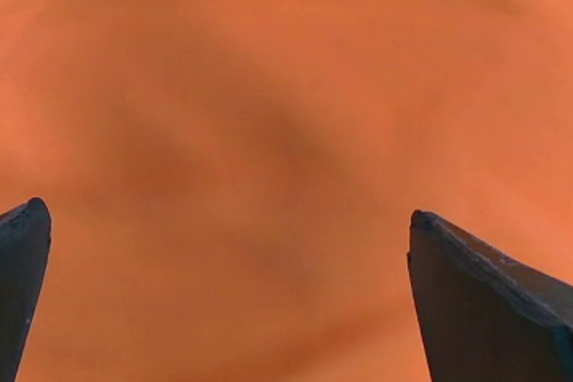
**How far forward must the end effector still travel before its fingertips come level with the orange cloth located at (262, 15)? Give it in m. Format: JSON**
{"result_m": 0.101}

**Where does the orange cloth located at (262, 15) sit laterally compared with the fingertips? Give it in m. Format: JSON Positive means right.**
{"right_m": 0.009}

